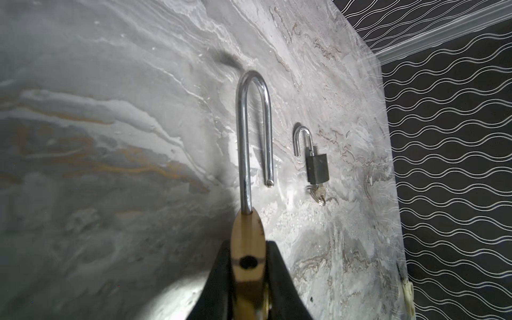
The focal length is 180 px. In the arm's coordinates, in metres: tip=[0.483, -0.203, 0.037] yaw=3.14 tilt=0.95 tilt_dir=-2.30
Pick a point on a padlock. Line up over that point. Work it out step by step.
Padlock: pixel (317, 167)
Spot straight below the gripper: (222, 242)
Error right in the picture ≈ 0.112 m
Error up in the picture ≈ 0.050 m
Picture right, in the arm's axes = (cos(yaw), sin(yaw)) = (cos(3.14), sin(3.14)) = (-1.000, 0.002)
Picture up, in the arm's axes = (-sin(yaw), cos(yaw)) = (-0.002, -1.000)
Move = error right × picture right + error up × picture up = 0.112 × (-1.000, 0.002) + 0.050 × (-0.002, -1.000) = (-0.112, -0.050) m
Goal = tip + move = (0.483, -0.203) + (-0.112, -0.050) = (0.371, -0.253) m
Length of the move = √((-0.112)² + (-0.050)²) = 0.123 m
Lined up to begin with (within 0.02 m)? 0.123 ≥ 0.02, so no
